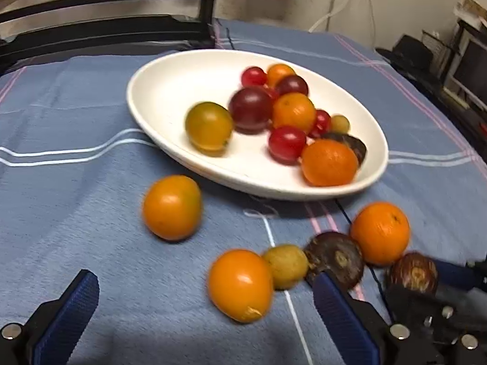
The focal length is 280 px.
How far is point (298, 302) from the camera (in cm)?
15.5
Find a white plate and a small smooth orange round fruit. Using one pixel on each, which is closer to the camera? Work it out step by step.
White plate: at (169, 84), depth ≈ 28.2 cm
Small smooth orange round fruit: at (241, 279), depth ≈ 13.1 cm
Depths: 13.1 < 28.2
Closer: small smooth orange round fruit
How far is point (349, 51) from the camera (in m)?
0.528
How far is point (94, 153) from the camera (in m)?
0.224
